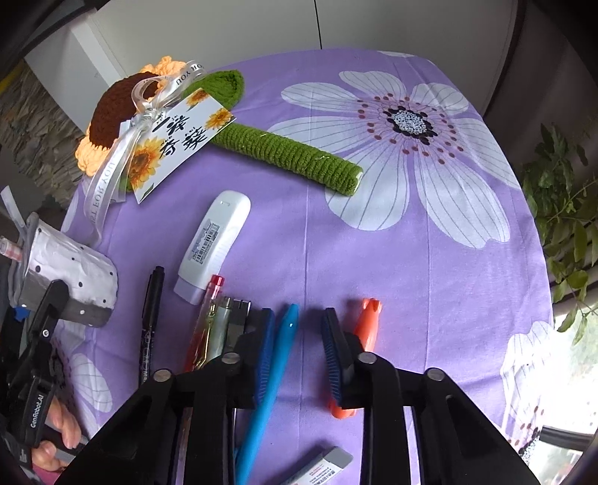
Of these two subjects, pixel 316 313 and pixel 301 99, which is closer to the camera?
pixel 316 313

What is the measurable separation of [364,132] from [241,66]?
244 millimetres

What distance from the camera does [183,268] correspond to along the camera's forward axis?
0.135 metres

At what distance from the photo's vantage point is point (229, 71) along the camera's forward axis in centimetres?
19.9

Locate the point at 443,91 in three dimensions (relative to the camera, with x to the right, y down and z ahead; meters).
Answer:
(0.177, -0.199, 0.183)

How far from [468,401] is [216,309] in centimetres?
13.0

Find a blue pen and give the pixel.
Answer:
(273, 376)

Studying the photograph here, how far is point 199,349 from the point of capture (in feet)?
0.393

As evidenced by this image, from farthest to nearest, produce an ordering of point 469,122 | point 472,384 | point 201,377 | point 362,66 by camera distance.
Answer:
point 362,66 → point 469,122 → point 472,384 → point 201,377

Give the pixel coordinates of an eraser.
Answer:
(325, 466)

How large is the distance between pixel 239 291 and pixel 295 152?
99mm

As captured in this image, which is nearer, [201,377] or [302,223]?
[201,377]

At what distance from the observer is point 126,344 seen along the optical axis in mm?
136

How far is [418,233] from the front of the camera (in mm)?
135

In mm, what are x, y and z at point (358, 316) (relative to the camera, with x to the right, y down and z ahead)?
(35, 34, 123)

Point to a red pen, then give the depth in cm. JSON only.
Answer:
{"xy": [200, 321], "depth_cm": 12.5}

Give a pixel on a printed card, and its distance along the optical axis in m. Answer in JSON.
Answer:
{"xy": [179, 141], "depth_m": 0.162}

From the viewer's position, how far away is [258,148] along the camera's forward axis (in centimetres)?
15.3

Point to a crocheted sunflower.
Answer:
(112, 112)

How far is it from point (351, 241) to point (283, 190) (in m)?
0.061

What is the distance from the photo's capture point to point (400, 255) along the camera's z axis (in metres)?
0.132

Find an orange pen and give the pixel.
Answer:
[363, 336]

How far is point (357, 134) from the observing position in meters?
0.170
